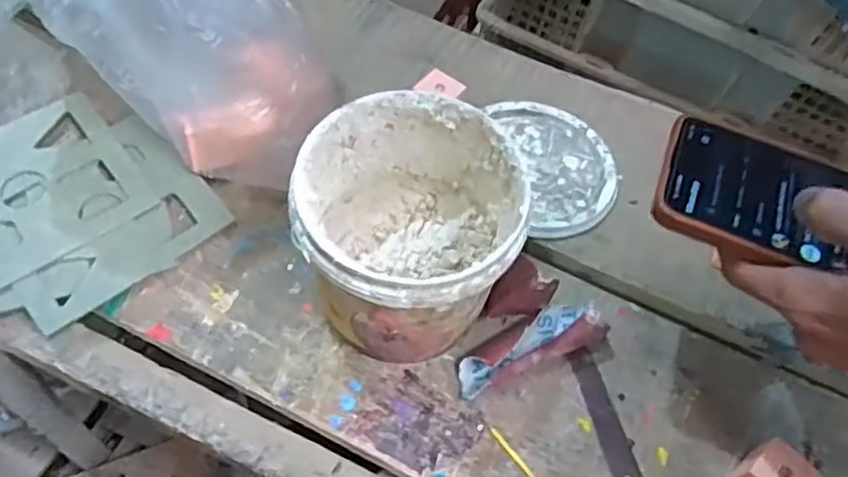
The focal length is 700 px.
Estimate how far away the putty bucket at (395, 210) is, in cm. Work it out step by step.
Edge pixels: (408, 90), (408, 363)
Actual size ≈ 16.1 cm
Size in the image = 363 - 90 = 273 px
Depth = focal length · actual size / size in the image = 700 · 16.1 / 273 = 41.3 cm
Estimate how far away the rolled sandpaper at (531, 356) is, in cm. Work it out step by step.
Edge pixels: (457, 377), (600, 316)
Actual size ≈ 9.8 cm
Size in the image = √((600 - 457)² + (377 - 316)²) = 155 px
Depth = focal length · actual size / size in the image = 700 · 9.8 / 155 = 44.3 cm
